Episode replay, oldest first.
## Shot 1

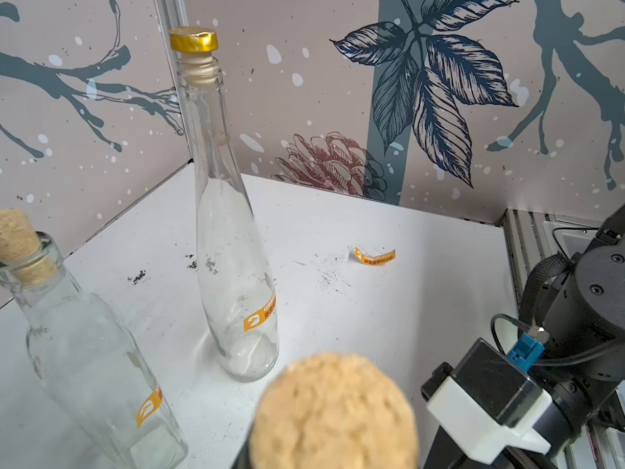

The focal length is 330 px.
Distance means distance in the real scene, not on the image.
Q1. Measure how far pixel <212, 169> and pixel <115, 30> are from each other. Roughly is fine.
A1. Just about 53 cm.

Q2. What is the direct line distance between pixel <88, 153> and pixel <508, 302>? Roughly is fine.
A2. Around 74 cm.

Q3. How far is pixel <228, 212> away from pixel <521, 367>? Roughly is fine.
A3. About 23 cm apart.

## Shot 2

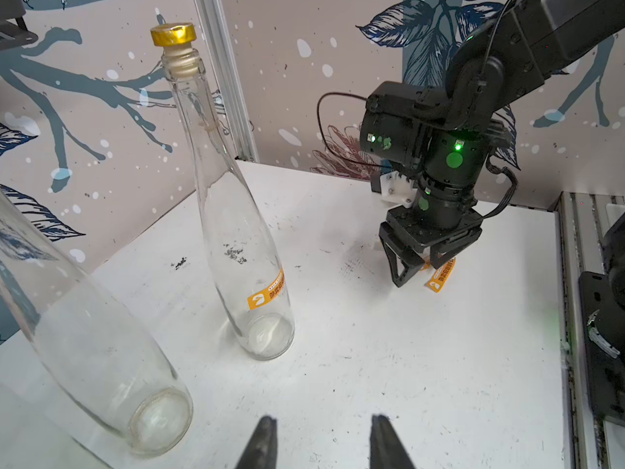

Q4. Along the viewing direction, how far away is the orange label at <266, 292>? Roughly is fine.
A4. 35 cm from the camera.

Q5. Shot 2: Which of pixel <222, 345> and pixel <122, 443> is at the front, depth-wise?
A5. It's pixel <122, 443>.

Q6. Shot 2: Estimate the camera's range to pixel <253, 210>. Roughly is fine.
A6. Approximately 32 cm.

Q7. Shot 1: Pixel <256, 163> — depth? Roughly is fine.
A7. That's 83 cm.

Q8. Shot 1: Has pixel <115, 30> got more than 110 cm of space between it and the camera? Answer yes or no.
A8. no

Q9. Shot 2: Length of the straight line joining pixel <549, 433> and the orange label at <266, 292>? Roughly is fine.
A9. Approximately 31 cm.

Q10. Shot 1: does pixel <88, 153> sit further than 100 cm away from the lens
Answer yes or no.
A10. no

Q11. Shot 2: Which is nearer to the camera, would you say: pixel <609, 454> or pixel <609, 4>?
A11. pixel <609, 4>

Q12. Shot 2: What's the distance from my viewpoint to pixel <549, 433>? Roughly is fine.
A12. The depth is 32 cm.

